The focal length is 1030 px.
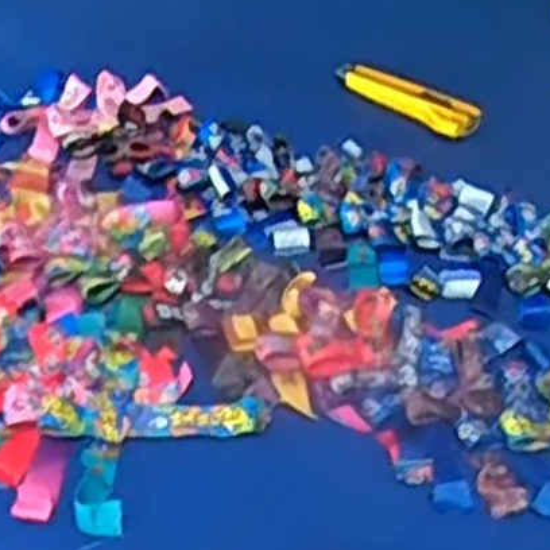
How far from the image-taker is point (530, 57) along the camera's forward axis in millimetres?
1146

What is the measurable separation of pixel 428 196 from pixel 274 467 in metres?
0.27

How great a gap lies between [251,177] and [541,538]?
0.36 m

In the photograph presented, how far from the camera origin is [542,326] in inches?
25.70

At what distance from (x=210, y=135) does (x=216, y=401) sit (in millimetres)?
282

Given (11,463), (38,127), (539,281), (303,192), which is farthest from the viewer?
(38,127)

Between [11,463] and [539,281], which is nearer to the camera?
[11,463]

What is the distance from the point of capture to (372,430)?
0.58 meters

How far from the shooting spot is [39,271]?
70.1 centimetres

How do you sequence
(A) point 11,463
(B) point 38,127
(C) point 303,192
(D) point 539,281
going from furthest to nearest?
1. (B) point 38,127
2. (C) point 303,192
3. (D) point 539,281
4. (A) point 11,463

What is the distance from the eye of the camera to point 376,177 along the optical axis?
0.79 m

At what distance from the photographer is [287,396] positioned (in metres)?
0.62

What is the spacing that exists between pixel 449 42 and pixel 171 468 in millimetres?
790

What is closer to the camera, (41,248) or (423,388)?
(423,388)

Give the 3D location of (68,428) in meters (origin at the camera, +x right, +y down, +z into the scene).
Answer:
(-0.117, 0.087, 0.576)

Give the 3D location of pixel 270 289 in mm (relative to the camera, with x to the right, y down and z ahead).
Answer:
(-3, 10, 687)

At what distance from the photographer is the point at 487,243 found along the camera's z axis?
2.305 ft

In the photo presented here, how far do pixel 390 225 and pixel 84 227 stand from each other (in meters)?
0.22

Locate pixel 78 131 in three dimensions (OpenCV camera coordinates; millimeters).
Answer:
(-158, -114, 842)

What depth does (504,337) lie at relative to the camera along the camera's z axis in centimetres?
63.5

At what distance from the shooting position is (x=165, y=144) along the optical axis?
2.669 feet

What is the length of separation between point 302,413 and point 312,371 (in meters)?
0.03

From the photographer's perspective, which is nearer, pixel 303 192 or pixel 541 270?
pixel 541 270
